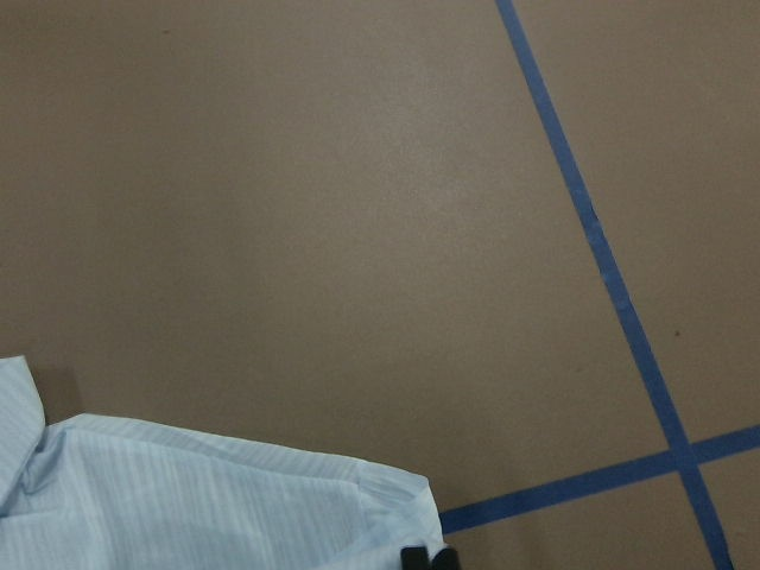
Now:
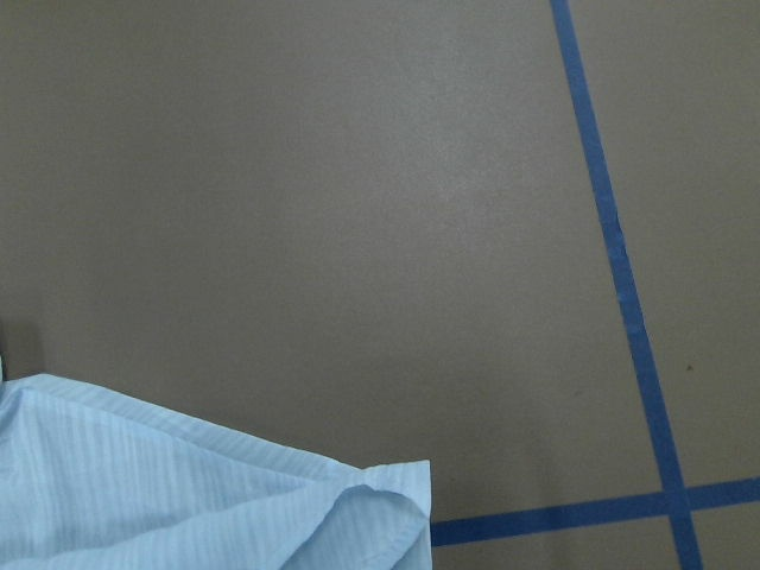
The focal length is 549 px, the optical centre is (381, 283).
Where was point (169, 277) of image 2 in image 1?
[189, 310]
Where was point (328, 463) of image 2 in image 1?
[358, 463]
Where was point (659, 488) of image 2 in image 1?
[666, 447]
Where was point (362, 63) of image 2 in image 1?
[343, 98]
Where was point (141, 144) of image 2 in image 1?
[151, 194]
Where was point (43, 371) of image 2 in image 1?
[82, 411]
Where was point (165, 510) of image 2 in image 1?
[210, 526]
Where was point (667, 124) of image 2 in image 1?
[625, 118]
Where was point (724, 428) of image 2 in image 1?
[718, 384]
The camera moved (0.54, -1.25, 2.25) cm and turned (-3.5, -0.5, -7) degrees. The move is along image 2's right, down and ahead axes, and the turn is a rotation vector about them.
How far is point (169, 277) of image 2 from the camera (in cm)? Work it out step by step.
Same point in image 1: (189, 310)
Lens distortion: small
Corrected for the turn = (189, 310) rotated by (3.5, 0.5, 7) degrees = (195, 253)
Parallax in x = 195 - 169 = 26 px
Pixels from centre = 195 - 381 = -186 px
Depth = (focal length × move right - pixels from centre × move ahead) / parallax = (549 × 0.54 - (-186) × 2.25) / 26 = (296.46 - (-418.5)) / 26 = 714.96 / 26 = 27.5 cm
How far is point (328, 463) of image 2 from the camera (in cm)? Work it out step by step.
Same point in image 1: (358, 463)
Lens distortion: small
Corrected for the turn = (358, 463) rotated by (3.5, 0.5, 7) degrees = (344, 423)
Parallax in y = 423 - 463 = -40 px
Pixels from centre = 423 - 283 = 140 px
Depth = (focal length × move down - pixels from centre × move ahead) / parallax = (549 × (-1.25) - 140 × 2.25) / (-40) = (-686.25 - 315) / (-40) = -1001.25 / (-40) = 25.0 cm
